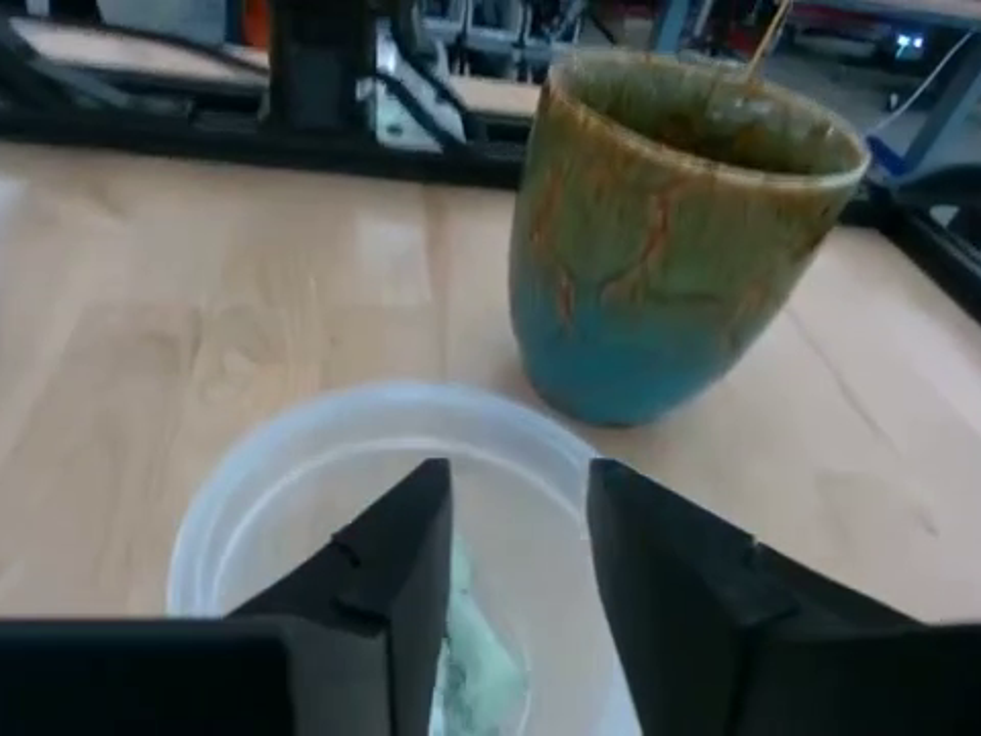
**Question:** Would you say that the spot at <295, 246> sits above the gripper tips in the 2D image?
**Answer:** yes

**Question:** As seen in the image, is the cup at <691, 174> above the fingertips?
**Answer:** yes

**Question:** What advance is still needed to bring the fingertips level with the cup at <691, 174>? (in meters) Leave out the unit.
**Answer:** 0.076

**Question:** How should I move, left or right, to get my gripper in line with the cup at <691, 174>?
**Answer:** right

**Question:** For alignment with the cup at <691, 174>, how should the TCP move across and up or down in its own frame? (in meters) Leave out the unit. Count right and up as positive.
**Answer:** 0.049, 0.044

